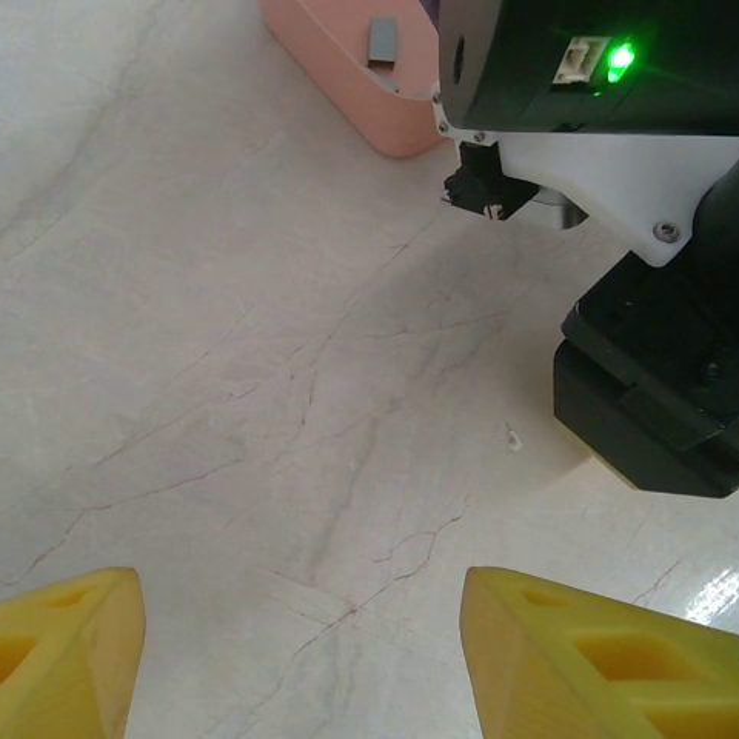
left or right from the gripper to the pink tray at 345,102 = right
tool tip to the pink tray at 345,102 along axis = 224 mm
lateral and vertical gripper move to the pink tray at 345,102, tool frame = right: 21 mm / up: 62 mm
